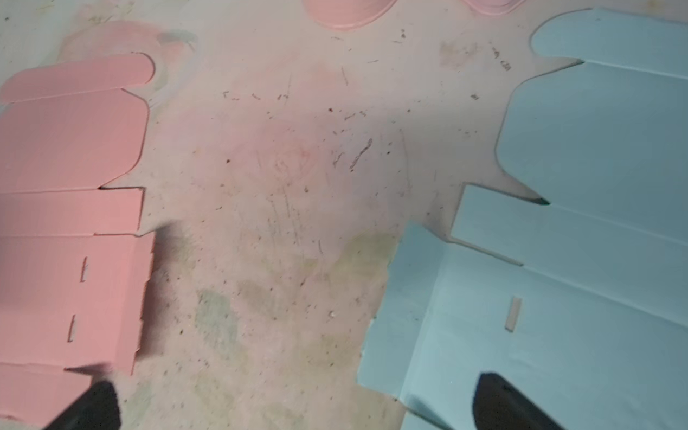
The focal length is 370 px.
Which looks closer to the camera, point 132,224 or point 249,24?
point 132,224

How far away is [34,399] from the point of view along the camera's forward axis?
0.270 m

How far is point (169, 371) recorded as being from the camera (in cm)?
26.4

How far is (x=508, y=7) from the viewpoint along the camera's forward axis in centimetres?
29.1

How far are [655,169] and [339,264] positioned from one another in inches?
8.02

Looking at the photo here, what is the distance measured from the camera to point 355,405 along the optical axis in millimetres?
245

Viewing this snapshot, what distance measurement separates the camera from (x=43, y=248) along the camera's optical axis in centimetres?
30.5

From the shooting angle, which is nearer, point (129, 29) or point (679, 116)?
point (679, 116)

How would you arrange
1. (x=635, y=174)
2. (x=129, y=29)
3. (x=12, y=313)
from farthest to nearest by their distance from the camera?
(x=129, y=29) > (x=12, y=313) > (x=635, y=174)

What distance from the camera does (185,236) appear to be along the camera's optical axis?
0.946 feet

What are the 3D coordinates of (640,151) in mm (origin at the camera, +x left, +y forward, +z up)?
(-183, 258, 39)

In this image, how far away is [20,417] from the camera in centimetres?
26.6

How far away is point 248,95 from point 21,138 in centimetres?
26.2

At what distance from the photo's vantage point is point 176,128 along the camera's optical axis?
0.316 m

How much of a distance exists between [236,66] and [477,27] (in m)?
0.206

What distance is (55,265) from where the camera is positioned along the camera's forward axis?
0.299 metres

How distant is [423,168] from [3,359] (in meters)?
0.379

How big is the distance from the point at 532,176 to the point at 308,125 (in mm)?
163

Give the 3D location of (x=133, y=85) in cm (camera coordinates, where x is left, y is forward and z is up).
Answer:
(21.4, 33.7, 12.2)

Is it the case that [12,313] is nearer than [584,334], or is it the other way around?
[584,334]

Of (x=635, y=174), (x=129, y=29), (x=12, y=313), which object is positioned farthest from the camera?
(x=129, y=29)

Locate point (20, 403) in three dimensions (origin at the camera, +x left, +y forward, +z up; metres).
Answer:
(0.261, 0.271, -0.142)

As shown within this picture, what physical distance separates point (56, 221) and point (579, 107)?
0.436 metres
